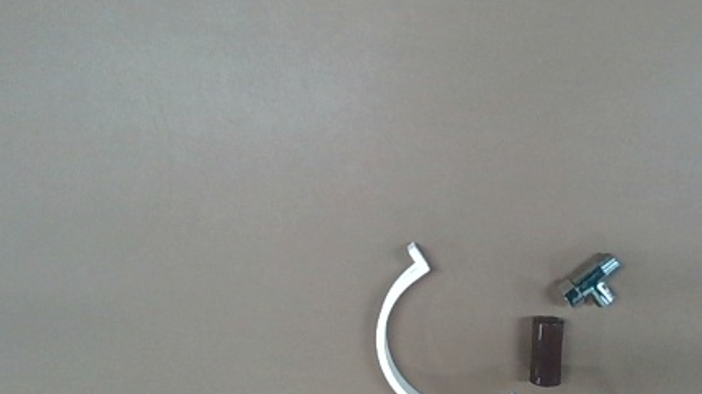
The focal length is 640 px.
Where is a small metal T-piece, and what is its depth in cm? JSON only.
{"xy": [586, 283], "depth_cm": 58.0}
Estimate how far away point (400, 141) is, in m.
0.582
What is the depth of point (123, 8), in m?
0.568
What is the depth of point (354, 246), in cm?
59.5
